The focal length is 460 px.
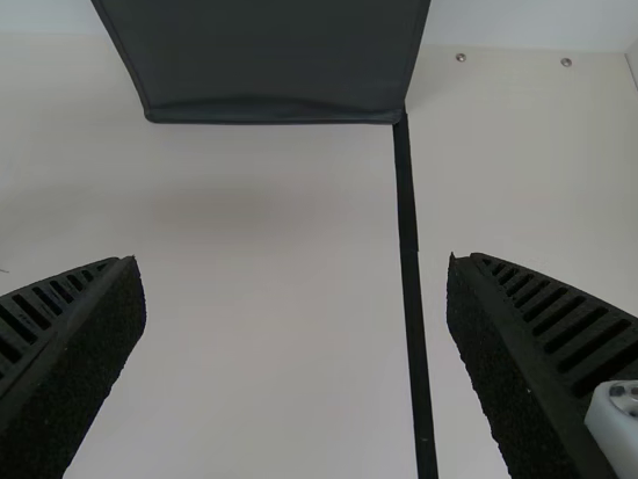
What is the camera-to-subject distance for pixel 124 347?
0.105m

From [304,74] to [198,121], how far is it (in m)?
0.140

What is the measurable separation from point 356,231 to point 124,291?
38.0 cm

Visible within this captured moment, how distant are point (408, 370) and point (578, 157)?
327 millimetres

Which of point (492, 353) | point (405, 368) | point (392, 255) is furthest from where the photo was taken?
point (392, 255)

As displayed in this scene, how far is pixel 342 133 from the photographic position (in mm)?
526

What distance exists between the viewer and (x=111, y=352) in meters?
0.099

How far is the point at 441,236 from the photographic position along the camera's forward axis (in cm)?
47.6

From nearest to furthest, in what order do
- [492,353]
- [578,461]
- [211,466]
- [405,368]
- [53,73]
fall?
[578,461] → [492,353] → [211,466] → [405,368] → [53,73]

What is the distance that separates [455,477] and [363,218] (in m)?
0.255

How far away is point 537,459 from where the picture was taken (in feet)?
0.228

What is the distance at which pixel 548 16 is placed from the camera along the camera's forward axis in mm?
548

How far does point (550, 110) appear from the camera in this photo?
0.550 m

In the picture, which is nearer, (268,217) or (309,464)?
(309,464)

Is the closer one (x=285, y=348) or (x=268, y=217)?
(x=285, y=348)

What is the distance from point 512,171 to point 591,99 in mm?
164

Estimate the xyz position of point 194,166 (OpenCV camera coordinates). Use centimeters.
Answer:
(-13.7, -8.0, 50.3)

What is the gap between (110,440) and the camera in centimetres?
38.9

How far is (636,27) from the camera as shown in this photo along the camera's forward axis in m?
0.557

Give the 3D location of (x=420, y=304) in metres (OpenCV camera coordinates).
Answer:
(0.100, 0.064, 0.445)

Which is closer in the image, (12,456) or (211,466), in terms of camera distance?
(12,456)

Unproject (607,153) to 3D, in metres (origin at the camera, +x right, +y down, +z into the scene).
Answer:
(0.341, -0.101, 0.526)

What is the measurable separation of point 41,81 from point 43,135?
0.081 metres
